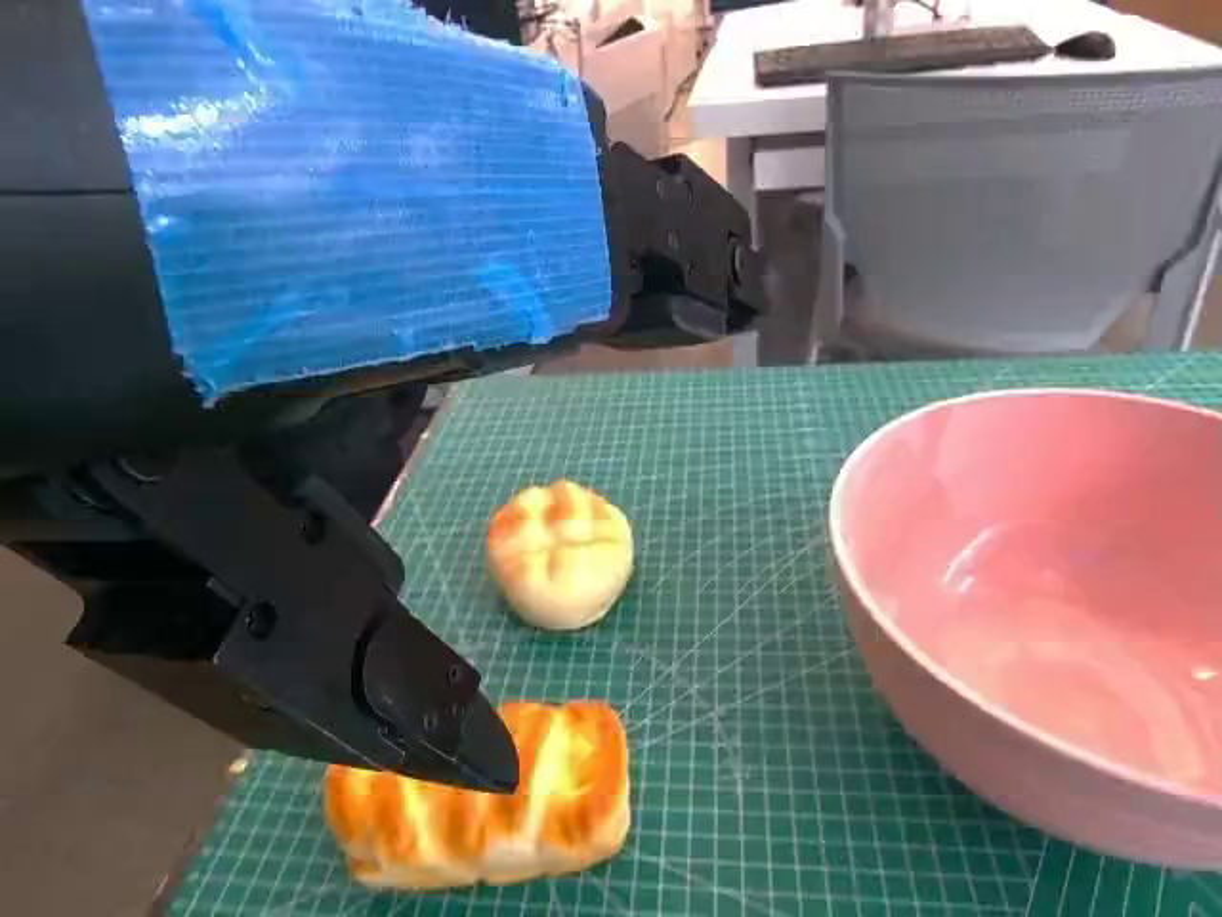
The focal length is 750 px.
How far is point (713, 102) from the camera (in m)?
1.128
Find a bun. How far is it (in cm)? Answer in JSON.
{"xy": [558, 553], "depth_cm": 35.2}
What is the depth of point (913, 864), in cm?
26.1
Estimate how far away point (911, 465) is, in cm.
31.4
